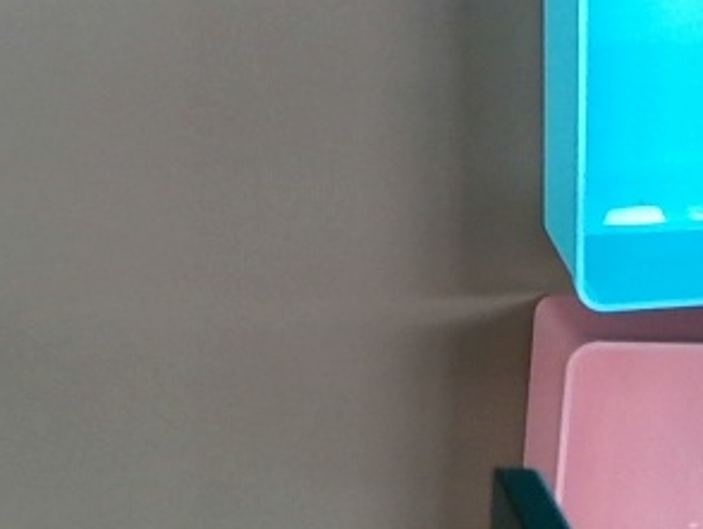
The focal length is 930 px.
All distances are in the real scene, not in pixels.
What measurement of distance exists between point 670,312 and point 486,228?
0.12 meters

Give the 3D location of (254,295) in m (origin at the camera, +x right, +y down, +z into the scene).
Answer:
(-0.062, 0.019, 0.592)

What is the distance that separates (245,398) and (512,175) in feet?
0.73

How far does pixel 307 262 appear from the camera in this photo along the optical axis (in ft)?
1.93

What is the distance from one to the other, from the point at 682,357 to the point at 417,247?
0.19m

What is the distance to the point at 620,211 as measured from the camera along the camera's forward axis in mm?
592

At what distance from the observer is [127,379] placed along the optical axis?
1.985ft

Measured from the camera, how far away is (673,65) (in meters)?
0.57

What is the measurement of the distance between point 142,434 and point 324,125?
0.24m

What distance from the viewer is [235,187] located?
569 millimetres

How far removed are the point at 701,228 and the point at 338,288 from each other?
9.11 inches

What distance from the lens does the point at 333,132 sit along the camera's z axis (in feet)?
1.85

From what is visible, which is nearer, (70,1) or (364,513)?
(70,1)

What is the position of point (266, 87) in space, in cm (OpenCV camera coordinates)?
(-5.2, -10.7, 55.1)

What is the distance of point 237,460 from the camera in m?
0.63

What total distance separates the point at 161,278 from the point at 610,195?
0.940 ft

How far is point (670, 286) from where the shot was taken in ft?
1.65

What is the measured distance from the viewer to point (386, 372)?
615mm

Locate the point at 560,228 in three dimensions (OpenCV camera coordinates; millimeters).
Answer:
(116, -21, 528)
